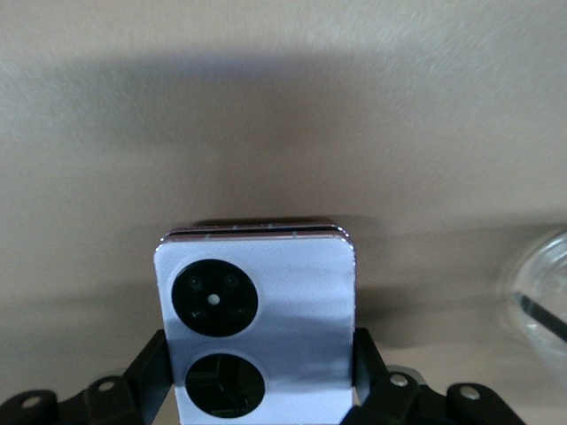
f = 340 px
phone pixel:
(258, 328)
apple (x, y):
Not in frame
